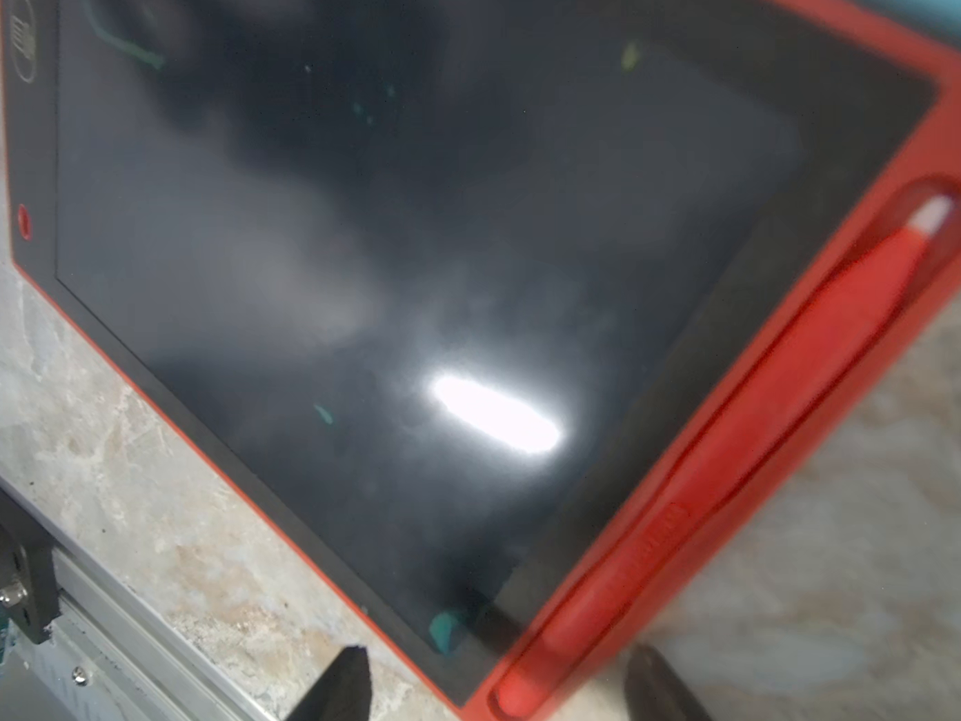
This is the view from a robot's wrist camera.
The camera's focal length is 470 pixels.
on the wrist cam picture how far up or down is the red-framed writing tablet at pixel (407,281) from where the fingers aim
Answer in centimeters. Just the number. Count up as positive.
6.7

Relative to where the hand is now, is the metal base rail at pixel (106,639) left or right?
left

Which way, and how far, should the hand shift sideways to be centered on the red-framed writing tablet at pixel (407,281), in centimeters? Just the number. Count right as positive.
-2.1

What advance is still needed to bring the fingertips level with the red-framed writing tablet at pixel (407,281), in centimeters? Just the number.
3.1

Measured only along the gripper's pointing direction, how far away from the fingertips is the metal base rail at pixel (106,639), in centimeters? Just the number.
9.0

